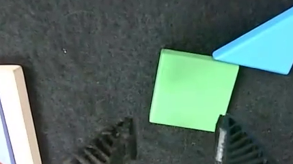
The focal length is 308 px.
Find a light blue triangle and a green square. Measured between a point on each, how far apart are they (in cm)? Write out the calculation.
Light blue triangle: pixel (272, 39), depth ≈ 13.5 cm
Green square: pixel (193, 90), depth ≈ 14.4 cm
Difference across the image ≈ 4.0 cm
Depth difference = 14.4 - 13.5 = 0.9 cm
Straight-line distance = sqrt(difference across the image^2 + depth difference^2) = sqrt(4.0^2 + 0.9^2) = 4.1 cm
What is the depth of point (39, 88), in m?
0.159
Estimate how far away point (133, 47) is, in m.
0.148
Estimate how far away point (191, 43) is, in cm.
14.5
